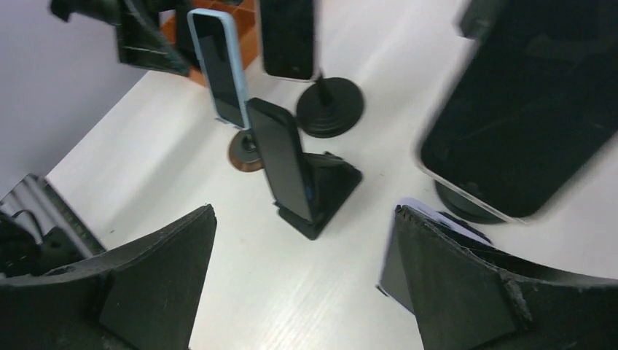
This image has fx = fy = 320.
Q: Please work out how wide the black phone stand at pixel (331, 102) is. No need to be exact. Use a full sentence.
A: The breadth of the black phone stand at pixel (331, 102) is about 108 mm.
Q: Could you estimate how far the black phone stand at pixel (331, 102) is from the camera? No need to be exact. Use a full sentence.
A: The black phone stand at pixel (331, 102) is at a depth of 483 mm.
